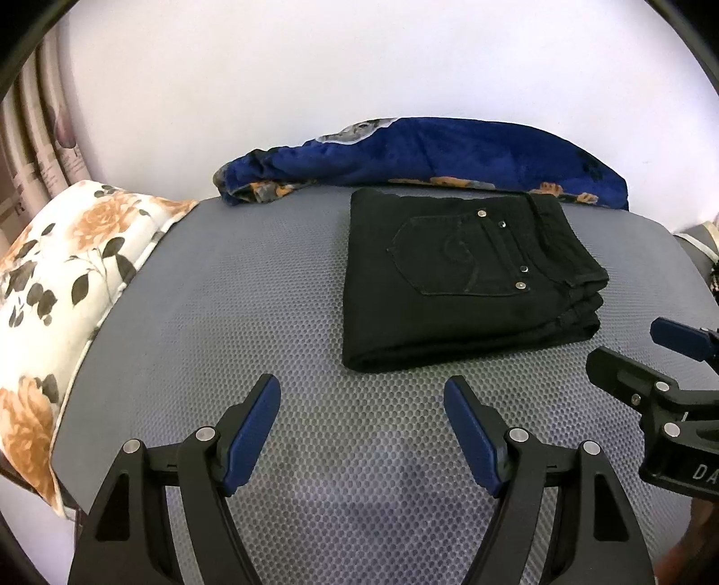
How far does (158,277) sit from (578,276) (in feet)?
1.760

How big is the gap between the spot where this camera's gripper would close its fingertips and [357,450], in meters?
0.086

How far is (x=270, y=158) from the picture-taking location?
0.407 metres

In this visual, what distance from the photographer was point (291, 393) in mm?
213

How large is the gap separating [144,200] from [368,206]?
462 millimetres

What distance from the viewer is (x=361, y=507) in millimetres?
151

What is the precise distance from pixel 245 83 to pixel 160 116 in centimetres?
24.5

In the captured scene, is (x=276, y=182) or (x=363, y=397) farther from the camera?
(x=276, y=182)

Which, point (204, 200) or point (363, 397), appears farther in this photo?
point (204, 200)

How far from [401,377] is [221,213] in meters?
0.433

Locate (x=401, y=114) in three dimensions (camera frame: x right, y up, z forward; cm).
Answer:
(7.5, 34.7, 41.9)

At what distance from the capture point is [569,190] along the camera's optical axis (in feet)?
1.166

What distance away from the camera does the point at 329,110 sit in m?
0.425

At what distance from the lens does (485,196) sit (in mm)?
398

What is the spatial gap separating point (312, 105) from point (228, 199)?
0.777 ft

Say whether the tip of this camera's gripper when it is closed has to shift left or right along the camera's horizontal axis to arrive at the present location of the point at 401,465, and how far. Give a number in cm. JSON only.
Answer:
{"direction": "right", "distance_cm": 2.9}

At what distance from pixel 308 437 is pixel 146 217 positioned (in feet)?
1.595

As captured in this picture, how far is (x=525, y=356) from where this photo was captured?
21.2cm

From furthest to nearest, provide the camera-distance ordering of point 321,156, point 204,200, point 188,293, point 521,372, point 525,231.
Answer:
point 204,200 > point 321,156 > point 188,293 > point 525,231 > point 521,372

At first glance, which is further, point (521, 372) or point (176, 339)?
point (176, 339)

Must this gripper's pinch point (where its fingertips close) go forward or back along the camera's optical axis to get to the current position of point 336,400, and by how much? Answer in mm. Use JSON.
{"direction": "forward", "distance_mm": 76}

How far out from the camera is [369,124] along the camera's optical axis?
37.5cm

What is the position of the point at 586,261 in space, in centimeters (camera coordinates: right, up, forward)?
(22.6, 4.2, 20.6)

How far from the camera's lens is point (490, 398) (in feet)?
0.631

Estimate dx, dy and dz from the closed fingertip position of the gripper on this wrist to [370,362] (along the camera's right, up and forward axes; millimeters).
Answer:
(8, -12, 84)

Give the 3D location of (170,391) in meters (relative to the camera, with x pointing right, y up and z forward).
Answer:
(-0.188, -0.087, 0.218)

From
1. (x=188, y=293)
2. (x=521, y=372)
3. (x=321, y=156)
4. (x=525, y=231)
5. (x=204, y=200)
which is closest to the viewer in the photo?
(x=521, y=372)
